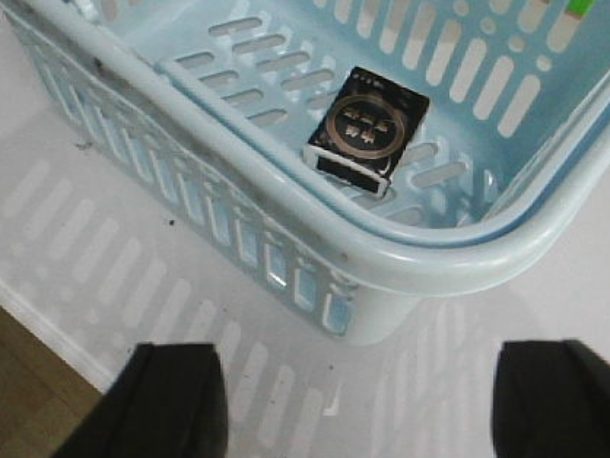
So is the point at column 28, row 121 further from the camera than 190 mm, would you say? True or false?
True.
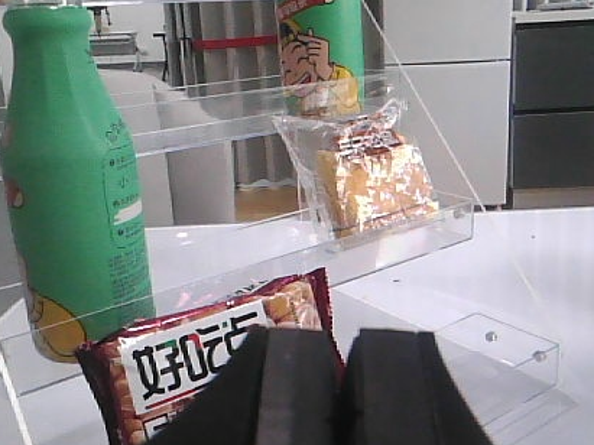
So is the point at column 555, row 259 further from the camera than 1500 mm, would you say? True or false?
False.
